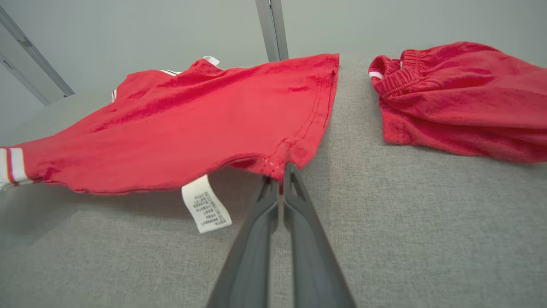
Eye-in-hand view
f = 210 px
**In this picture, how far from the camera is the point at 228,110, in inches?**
~10.4 inches

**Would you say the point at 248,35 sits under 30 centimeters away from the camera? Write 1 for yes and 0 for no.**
0

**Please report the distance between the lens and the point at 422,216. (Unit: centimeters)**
~14.9 centimeters

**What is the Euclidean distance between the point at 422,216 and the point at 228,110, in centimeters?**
~22.2 centimeters

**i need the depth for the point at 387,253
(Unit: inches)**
~5.5 inches

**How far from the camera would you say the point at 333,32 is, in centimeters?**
~61.6 centimeters

